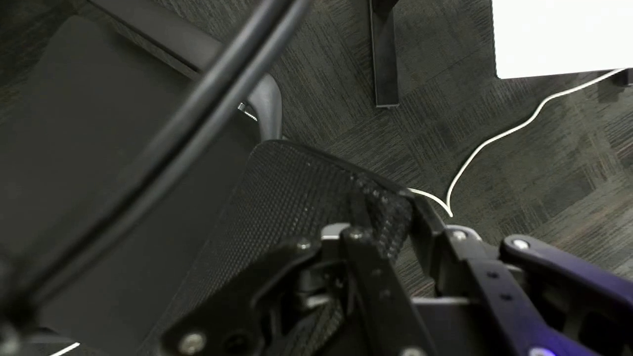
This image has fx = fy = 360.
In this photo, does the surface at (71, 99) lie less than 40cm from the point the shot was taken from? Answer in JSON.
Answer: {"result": false}
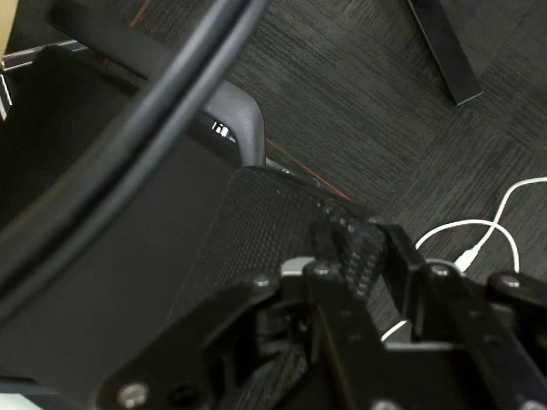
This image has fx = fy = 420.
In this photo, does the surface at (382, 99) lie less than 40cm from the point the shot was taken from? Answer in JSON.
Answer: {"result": false}
